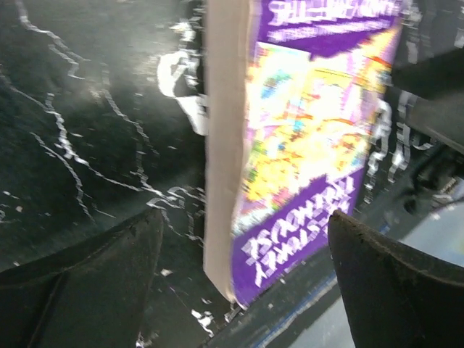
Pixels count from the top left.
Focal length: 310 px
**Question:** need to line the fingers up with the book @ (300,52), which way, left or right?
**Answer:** Right

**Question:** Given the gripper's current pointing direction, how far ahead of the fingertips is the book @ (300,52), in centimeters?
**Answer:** Approximately 6.6 cm

